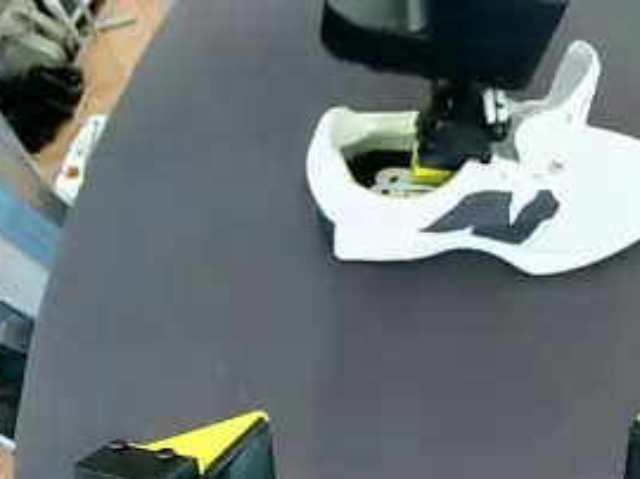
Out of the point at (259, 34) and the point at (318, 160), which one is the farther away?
It would be the point at (259, 34).

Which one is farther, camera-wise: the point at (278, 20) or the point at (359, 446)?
The point at (278, 20) is deeper.

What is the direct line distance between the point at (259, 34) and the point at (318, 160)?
approx 29.5 centimetres

